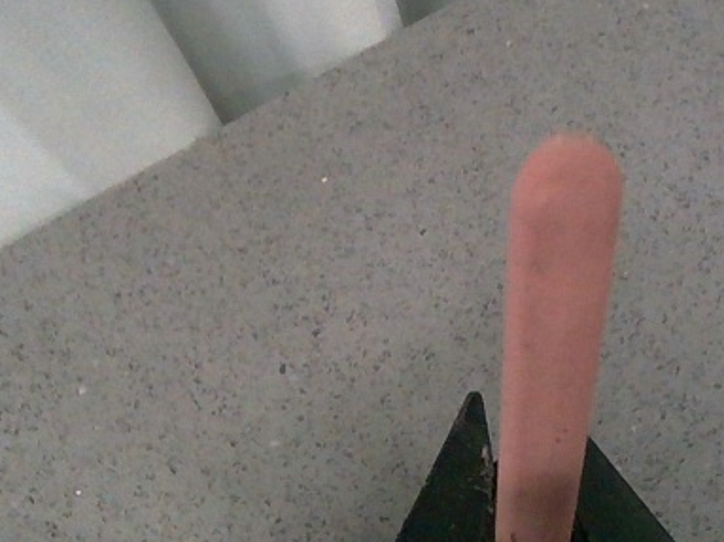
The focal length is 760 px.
### Depth reading at the spot at pixel <224, 321> in inches? Round it. Digits only.
13

### Depth reading at the spot at pixel <486, 320> in inches? Round it. Digits only.
12

### Depth reading at the spot at pixel <341, 431> in inches? Round it. Digits only.
11

### Depth reading at the spot at pixel <447, 57> in inches? Round it. Digits only.
14

### Depth reading at the spot at pixel <526, 93> in inches? Round it. Digits only.
14

### Depth reading at the spot at pixel <386, 512> in inches? Round it. Digits only.
11

